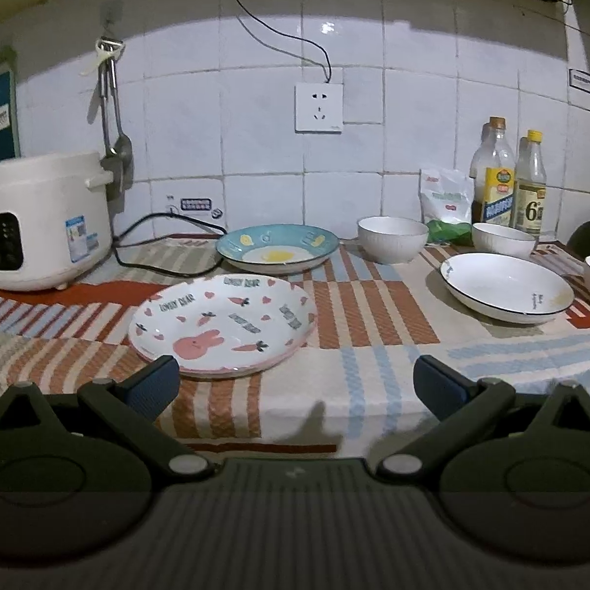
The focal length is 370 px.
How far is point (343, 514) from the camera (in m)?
0.047
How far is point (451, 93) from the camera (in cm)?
59.6
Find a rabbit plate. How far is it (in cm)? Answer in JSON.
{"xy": [222, 331], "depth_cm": 39.0}
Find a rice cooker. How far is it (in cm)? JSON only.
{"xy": [41, 220], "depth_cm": 42.9}
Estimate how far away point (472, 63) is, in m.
0.569
